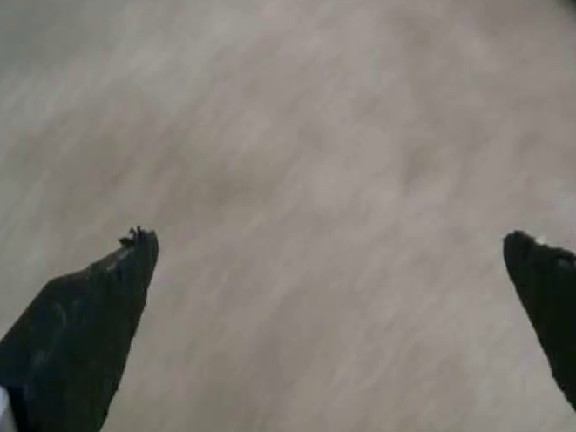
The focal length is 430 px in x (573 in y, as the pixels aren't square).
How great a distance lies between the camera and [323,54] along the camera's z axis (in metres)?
0.530

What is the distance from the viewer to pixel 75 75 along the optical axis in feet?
1.345

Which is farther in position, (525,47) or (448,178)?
(525,47)

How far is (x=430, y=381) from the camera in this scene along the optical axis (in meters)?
0.348

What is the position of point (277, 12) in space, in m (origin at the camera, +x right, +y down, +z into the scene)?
(-0.013, -0.193, 0.546)

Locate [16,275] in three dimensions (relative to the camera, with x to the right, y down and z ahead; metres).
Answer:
(-0.195, 0.032, 0.304)

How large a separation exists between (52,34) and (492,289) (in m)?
0.476

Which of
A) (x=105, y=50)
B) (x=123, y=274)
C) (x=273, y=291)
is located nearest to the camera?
(x=123, y=274)

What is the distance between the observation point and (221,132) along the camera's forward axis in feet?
1.386

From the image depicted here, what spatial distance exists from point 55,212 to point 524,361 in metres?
0.420

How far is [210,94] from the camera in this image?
445 millimetres

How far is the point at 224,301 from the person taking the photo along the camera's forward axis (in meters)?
0.336

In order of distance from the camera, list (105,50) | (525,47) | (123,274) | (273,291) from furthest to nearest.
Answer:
(525,47) → (105,50) → (273,291) → (123,274)

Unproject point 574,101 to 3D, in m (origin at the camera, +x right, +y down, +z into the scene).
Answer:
(0.442, -0.132, 0.646)

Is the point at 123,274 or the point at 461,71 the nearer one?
the point at 123,274

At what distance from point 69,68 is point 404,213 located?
0.345 metres

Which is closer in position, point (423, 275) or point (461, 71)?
point (423, 275)

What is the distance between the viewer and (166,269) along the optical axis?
1.105 ft

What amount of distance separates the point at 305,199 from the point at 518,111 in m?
0.367

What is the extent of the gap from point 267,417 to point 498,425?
19.8 centimetres

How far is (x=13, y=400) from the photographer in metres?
0.071

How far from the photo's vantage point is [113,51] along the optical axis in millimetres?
437
